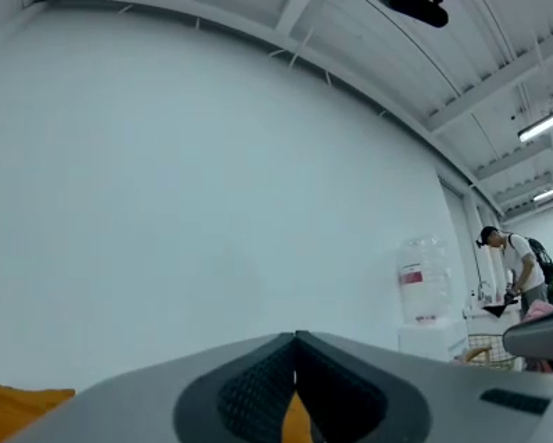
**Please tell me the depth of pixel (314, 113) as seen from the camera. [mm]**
1318 millimeters

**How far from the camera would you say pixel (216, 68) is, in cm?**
107.4 centimeters

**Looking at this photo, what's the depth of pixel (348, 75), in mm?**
1507 millimeters

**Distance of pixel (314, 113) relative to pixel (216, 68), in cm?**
68.0 centimeters

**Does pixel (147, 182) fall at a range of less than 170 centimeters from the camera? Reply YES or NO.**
YES

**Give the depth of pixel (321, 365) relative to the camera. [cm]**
8.0 centimeters

